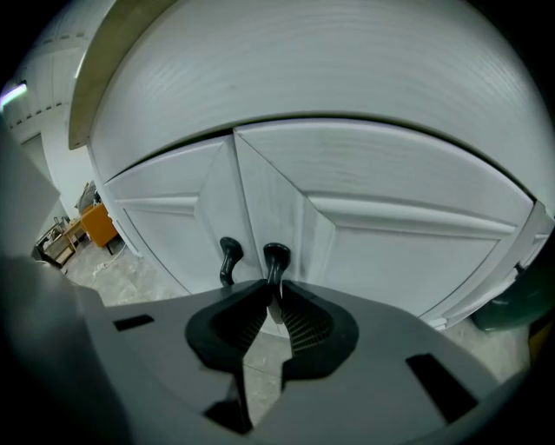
What is the distance between the camera and the handle at (275, 258), in centimetres? Answer in a sentence.
That's 10.4cm.
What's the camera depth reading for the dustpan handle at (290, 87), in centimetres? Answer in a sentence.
The camera can't see the dustpan handle from here.
What depth would a depth sensor at the camera report for the spot at pixel (298, 275), in centimetres? Tell me briefly.
11.5cm from the camera.
Say the depth of the spot at pixel (166, 231). Answer in centimetres. Answer in a sentence.
The spot at pixel (166, 231) sits about 12.2cm away.
